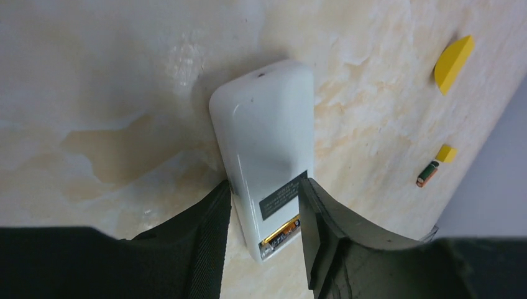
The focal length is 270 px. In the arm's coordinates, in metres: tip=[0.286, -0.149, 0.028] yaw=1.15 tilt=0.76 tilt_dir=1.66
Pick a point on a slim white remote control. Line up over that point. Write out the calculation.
Slim white remote control: at (266, 124)
Going straight down, the gripper lands at: (267, 184)
Offset right in the picture ≈ -0.004 m
Offset up in the picture ≈ 0.039 m
Picture right, in the arm's axes = (cos(yaw), sin(yaw)) = (cos(1.15), sin(1.15)) = (0.408, 0.913)
Picture up, in the arm's axes = (-sin(yaw), cos(yaw)) = (-0.913, 0.408)
Move = offset right × picture right + offset up × picture up = -0.004 × (0.408, 0.913) + 0.039 × (-0.913, 0.408) = (-0.037, 0.012) m
New position = tip + move = (0.286, -0.149) + (-0.037, 0.012) = (0.249, -0.137) m
Length of the move = √((-0.037)² + 0.012²) = 0.039 m
Lined up before moving (within 0.02 m)? 0.039 ≥ 0.02, so no
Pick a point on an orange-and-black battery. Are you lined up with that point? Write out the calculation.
Orange-and-black battery: at (427, 174)
Going straight down, the gripper lands at: (267, 184)
Offset right in the picture ≈ 0.314 m
Offset up in the picture ≈ -0.139 m, after correcting for the viewing angle (in raw pixels, the point is above the landing spot)
Picture right, in the arm's axes = (cos(yaw), sin(yaw)) = (cos(1.15), sin(1.15)) = (0.408, 0.913)
Picture up, in the arm's axes = (-sin(yaw), cos(yaw)) = (-0.913, 0.408)
Move = offset right × picture right + offset up × picture up = 0.314 × (0.408, 0.913) + (-0.139) × (-0.913, 0.408) = (0.255, 0.230) m
New position = tip + move = (0.286, -0.149) + (0.255, 0.230) = (0.541, 0.081) m
Length of the move = √(0.255² + 0.230²) = 0.343 m
Lined up (within 0.02 m)? 0.343 ≥ 0.02, so no
